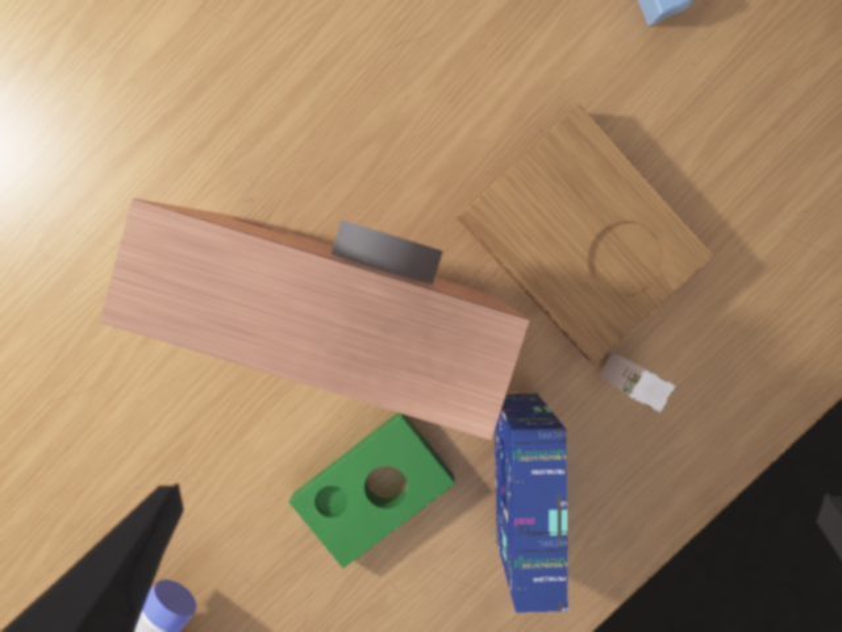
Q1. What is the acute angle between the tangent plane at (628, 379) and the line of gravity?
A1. Approx. 0°.

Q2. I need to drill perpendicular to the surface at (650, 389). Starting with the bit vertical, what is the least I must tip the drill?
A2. Approx. 0°.

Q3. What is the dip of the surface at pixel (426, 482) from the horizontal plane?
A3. Approx. 0°.

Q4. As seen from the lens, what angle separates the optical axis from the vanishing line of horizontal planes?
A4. Approx. 85°.

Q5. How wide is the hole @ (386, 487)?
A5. Approx. 0.028 metres.

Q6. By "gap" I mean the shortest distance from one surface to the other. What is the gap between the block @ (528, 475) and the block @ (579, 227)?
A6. Approx. 0.039 metres.

